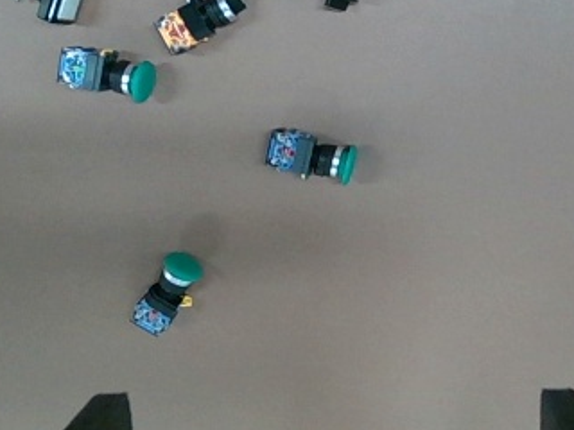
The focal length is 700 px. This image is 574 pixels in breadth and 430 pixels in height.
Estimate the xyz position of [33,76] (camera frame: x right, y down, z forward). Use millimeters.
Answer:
(-235, -131, 674)

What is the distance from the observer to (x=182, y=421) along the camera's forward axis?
2.480 ft

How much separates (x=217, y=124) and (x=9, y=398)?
0.369m

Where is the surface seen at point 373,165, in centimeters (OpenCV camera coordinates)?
(8.2, -4.7, 64.7)

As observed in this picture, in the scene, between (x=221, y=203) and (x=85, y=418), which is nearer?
(x=85, y=418)

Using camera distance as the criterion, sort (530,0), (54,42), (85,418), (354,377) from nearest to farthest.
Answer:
(85,418)
(530,0)
(54,42)
(354,377)

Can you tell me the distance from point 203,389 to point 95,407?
0.609m

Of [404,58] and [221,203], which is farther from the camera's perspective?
[221,203]

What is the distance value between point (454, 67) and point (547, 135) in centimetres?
10.8

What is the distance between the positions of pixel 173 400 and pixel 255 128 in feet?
0.979

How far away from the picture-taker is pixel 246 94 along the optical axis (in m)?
0.647

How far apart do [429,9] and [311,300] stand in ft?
0.988

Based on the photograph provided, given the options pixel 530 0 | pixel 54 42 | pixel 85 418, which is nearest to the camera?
pixel 85 418

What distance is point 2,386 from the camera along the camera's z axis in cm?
77.5

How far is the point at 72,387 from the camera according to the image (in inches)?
30.06

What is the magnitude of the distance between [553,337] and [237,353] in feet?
1.032

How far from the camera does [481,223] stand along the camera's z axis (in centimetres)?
64.7

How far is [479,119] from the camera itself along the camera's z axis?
2.031 ft

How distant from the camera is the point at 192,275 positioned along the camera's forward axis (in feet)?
2.224

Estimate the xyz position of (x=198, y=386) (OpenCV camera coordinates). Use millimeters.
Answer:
(-87, 172, 741)

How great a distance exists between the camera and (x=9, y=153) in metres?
0.700

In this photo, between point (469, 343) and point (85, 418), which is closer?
point (85, 418)

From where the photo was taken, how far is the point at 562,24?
1.912 feet
